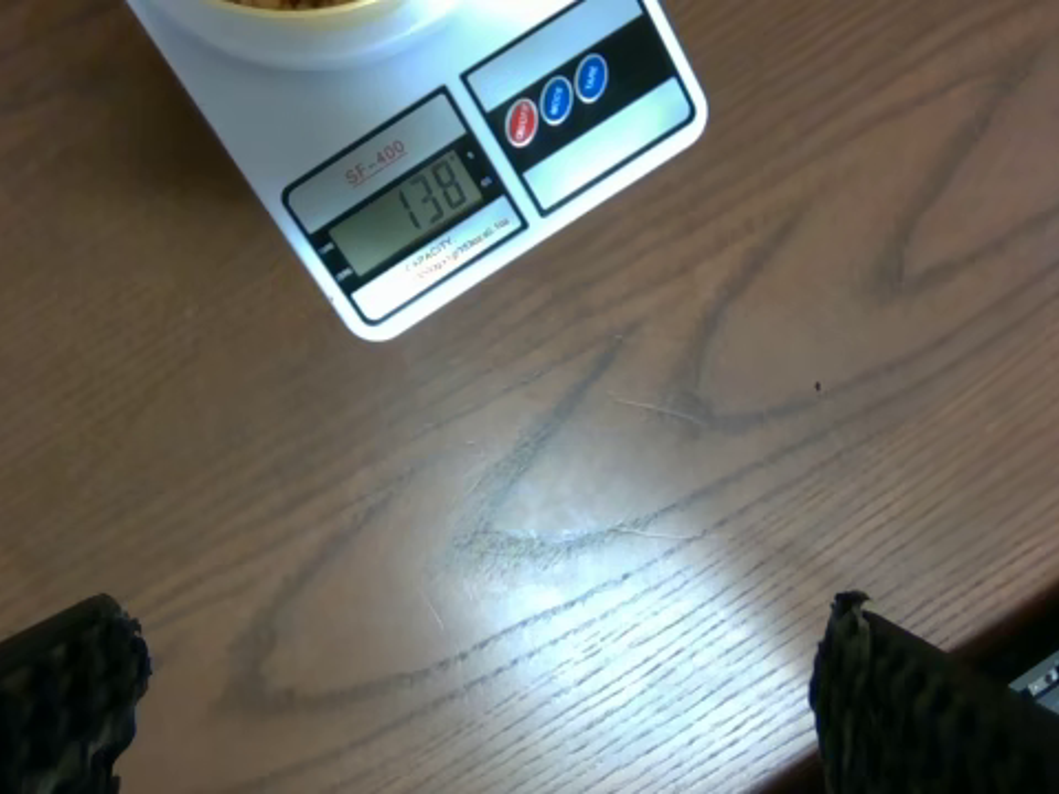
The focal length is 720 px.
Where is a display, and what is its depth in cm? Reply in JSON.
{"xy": [415, 208], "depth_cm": 24.9}
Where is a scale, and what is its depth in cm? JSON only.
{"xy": [429, 155], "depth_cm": 24.5}
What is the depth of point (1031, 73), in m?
0.28
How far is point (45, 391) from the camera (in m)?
0.26
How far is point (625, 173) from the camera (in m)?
0.26
